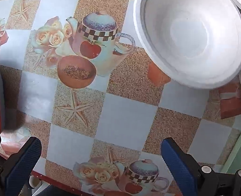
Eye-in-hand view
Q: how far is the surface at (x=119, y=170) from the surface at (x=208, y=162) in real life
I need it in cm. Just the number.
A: 14.6
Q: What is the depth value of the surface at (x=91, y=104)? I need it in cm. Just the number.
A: 18.6
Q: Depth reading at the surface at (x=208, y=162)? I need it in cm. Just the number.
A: 19.0
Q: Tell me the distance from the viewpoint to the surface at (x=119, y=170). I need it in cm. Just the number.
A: 19.7
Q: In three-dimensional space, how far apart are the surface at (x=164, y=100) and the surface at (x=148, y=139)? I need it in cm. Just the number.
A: 5.4
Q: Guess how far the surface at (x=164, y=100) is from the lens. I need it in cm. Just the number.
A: 18.1
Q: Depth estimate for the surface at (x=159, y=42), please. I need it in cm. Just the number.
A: 17.1
